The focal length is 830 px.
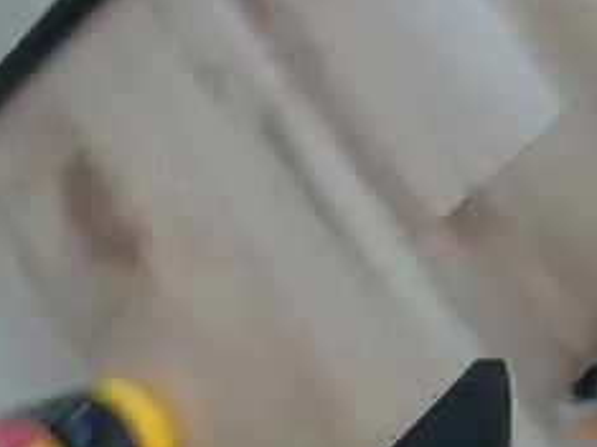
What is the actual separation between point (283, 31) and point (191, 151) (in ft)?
0.120

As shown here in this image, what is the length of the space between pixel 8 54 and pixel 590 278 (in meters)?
0.157

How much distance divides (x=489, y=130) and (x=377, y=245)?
3.4 centimetres

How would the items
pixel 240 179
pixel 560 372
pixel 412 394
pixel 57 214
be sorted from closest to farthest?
pixel 560 372 → pixel 412 394 → pixel 240 179 → pixel 57 214

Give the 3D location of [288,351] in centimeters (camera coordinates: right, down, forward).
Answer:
(-0.1, 2.9, 18.8)

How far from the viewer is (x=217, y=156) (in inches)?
7.67

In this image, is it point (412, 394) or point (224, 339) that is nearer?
point (412, 394)

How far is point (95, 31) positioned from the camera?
213 millimetres

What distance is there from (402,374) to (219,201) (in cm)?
5.8

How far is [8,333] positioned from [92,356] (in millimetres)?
31

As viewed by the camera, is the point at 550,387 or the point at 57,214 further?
the point at 57,214

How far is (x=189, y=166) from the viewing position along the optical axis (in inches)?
7.87

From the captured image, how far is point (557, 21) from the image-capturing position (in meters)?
0.144

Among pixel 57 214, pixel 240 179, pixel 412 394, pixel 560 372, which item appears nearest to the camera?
pixel 560 372

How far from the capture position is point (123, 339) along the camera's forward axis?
0.218 metres

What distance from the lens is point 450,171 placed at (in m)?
0.160

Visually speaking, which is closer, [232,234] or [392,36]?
[392,36]

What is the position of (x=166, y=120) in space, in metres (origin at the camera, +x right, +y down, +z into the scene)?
(-0.029, -0.024, 0.203)

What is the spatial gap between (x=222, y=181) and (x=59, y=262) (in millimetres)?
58

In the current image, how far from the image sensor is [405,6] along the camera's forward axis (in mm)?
163

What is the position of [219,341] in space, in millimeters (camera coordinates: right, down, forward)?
(-17, 28, 200)

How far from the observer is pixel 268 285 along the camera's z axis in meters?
0.190

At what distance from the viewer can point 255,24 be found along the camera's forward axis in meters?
0.185
